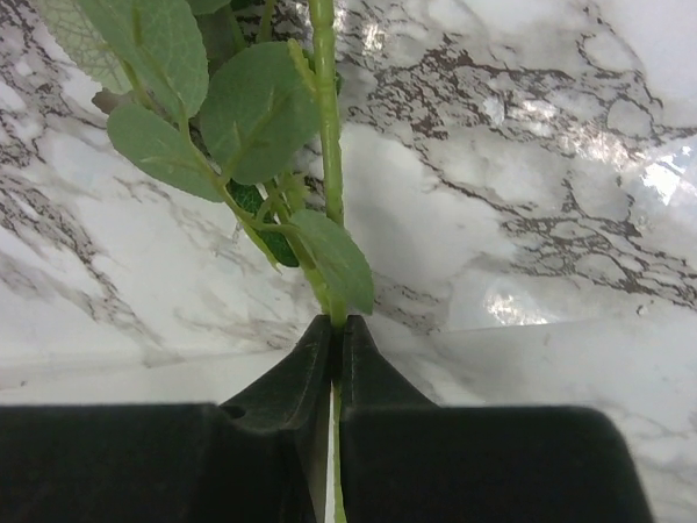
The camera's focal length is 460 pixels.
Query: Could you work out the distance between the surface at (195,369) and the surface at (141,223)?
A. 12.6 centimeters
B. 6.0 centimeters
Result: B
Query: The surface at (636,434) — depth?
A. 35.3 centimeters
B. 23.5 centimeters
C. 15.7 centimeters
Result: C
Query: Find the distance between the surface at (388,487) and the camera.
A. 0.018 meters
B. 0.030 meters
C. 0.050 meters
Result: B
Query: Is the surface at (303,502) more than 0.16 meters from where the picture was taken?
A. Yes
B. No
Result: B
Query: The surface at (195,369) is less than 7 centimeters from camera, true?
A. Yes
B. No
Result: B
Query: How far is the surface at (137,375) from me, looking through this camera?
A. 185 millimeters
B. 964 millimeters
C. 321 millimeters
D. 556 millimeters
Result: A
